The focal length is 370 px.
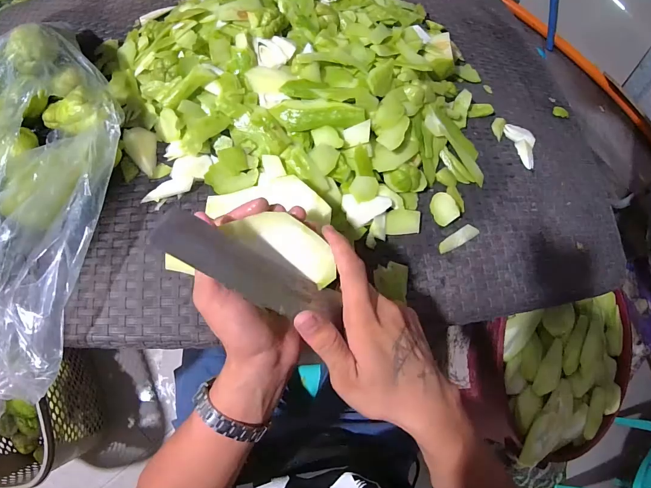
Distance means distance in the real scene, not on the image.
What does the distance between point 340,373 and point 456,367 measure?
57.2cm

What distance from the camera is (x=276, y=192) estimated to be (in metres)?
0.37

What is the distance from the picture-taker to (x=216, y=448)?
0.887 ft

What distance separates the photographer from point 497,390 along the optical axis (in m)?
0.56

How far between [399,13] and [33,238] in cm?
59.9

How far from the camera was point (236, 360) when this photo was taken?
26.5cm

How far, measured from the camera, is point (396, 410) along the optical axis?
10.53 inches

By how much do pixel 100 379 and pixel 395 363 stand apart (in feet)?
3.26

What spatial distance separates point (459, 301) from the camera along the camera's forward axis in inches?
15.91

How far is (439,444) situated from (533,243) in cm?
30.0

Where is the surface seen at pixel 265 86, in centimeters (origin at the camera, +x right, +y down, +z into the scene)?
(-6.8, -19.2, 42.3)

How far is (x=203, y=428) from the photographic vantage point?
27.5cm

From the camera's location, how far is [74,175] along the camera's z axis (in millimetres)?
316

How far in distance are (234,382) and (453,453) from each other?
19.8cm

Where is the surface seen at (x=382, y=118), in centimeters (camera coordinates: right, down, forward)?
(7.0, -14.4, 41.6)

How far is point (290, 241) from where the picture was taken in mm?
292

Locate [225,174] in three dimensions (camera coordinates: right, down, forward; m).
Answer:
(-0.110, -0.079, 0.403)
